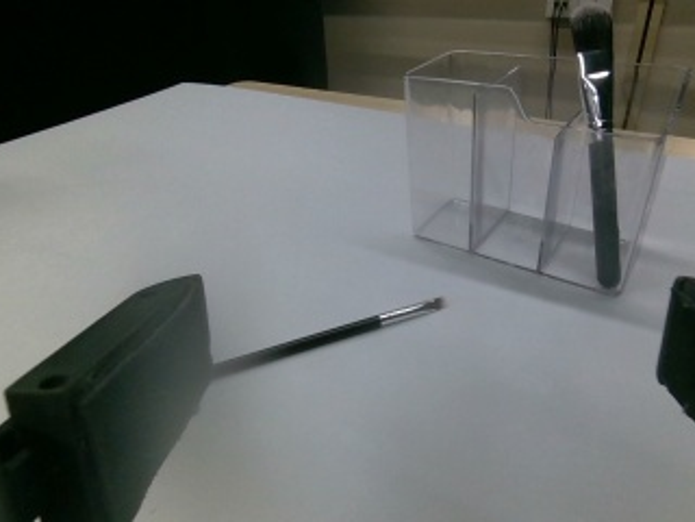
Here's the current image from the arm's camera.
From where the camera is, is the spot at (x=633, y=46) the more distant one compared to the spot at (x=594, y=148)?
yes
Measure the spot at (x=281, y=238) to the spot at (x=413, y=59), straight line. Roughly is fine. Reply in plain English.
Close to 146 cm.
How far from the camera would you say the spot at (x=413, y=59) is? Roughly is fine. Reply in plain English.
Maybe 159 cm.
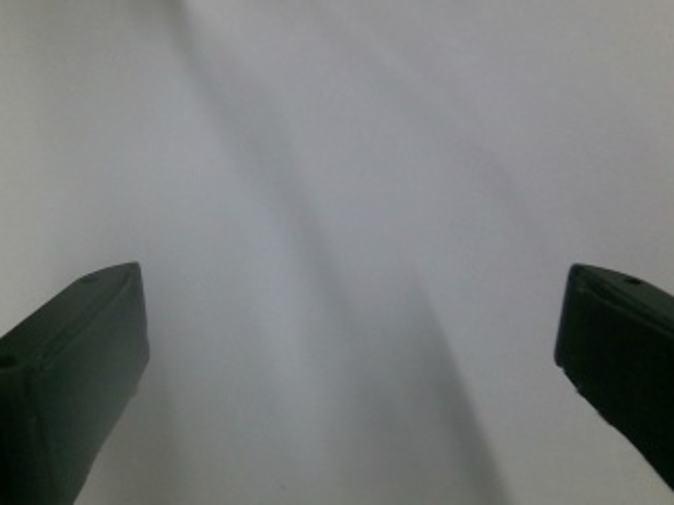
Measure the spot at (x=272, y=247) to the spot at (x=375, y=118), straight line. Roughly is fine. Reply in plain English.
Close to 7 cm.
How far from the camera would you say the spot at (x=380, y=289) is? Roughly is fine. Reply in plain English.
Maybe 16 cm.
